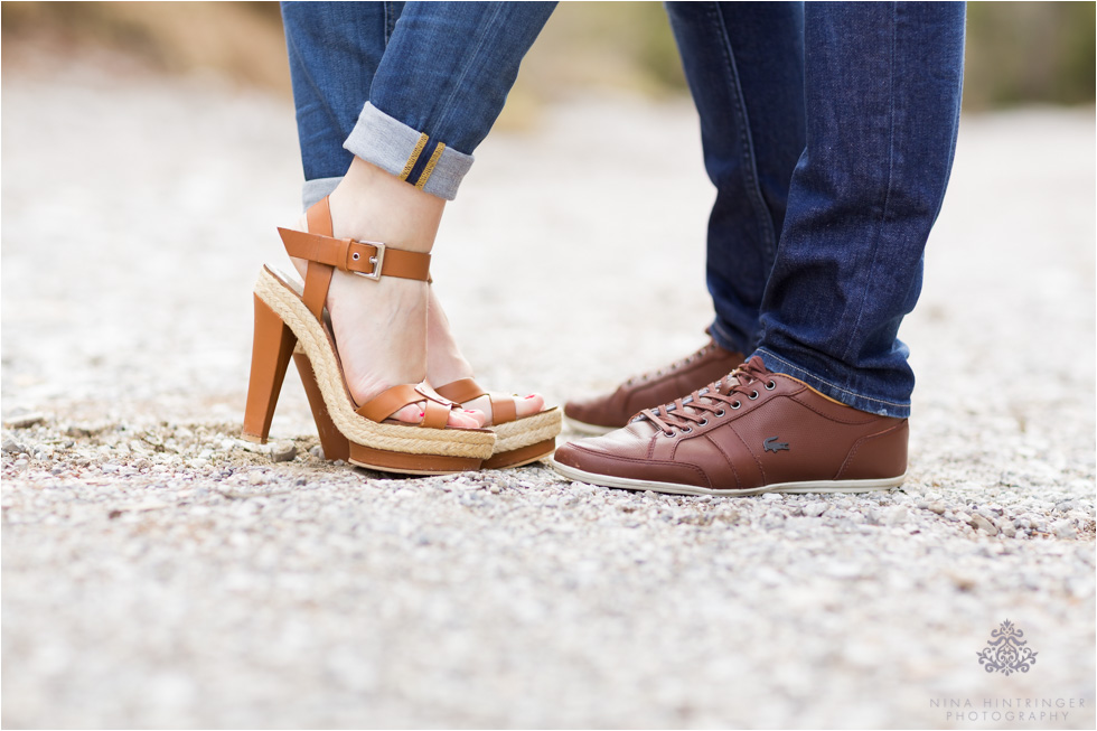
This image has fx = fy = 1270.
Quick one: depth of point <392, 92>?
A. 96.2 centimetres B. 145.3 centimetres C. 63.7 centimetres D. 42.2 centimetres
A.
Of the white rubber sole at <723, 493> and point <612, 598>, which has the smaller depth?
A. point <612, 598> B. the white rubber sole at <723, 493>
A.
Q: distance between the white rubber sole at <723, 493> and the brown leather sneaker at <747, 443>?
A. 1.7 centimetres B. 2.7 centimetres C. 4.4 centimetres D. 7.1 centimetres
C.
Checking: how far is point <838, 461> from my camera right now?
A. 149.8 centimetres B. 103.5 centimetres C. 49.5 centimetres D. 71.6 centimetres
B.
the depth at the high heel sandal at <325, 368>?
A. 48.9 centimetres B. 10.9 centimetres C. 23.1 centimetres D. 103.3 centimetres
D.
